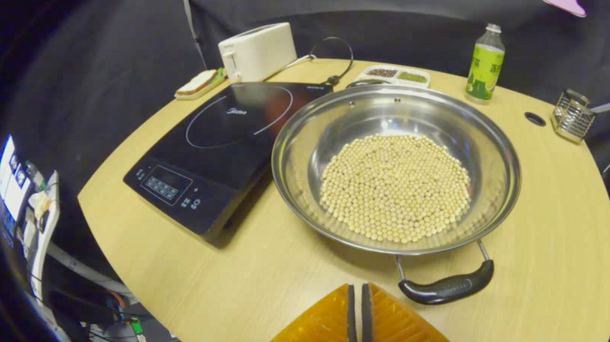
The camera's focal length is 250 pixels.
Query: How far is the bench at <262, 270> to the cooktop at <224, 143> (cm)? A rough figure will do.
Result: Straight line: 20 centimetres.
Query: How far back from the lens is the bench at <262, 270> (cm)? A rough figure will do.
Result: Looks like 24 centimetres.
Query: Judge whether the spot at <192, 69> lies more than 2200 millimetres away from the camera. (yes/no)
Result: No.
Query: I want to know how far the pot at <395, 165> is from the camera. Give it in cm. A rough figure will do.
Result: Close to 29 centimetres.
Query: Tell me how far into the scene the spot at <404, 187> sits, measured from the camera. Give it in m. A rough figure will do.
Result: The camera is 0.27 metres from the spot at <404, 187>.
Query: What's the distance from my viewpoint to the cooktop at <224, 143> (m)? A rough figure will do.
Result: 0.34 metres or so.
